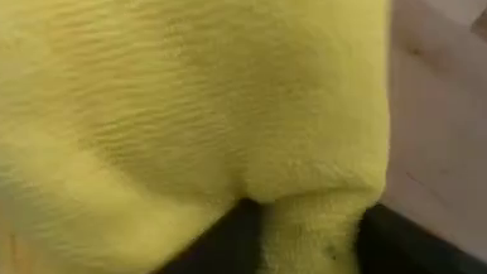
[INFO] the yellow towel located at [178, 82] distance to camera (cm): 9.6
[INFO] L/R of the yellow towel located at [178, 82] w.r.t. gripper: left
